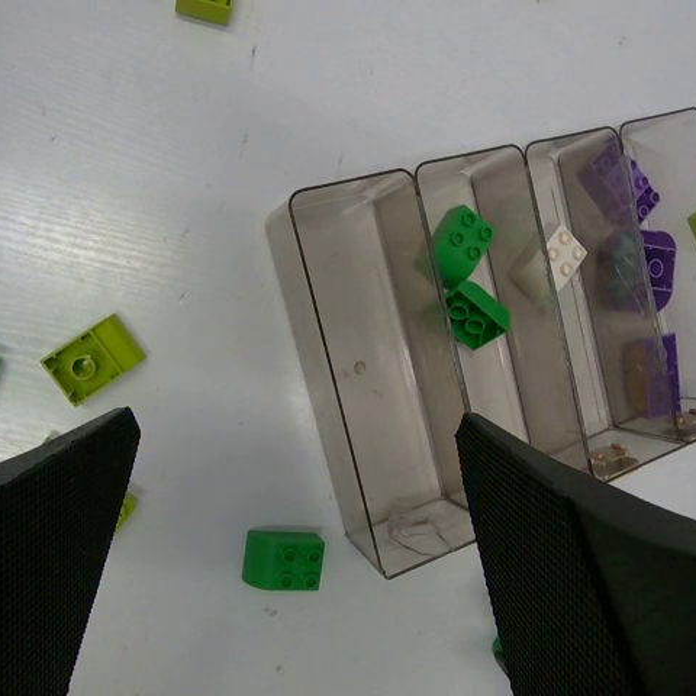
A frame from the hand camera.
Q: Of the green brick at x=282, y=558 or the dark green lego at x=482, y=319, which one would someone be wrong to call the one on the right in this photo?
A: the green brick
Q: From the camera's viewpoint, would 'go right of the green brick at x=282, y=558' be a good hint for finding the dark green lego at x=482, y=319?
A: yes
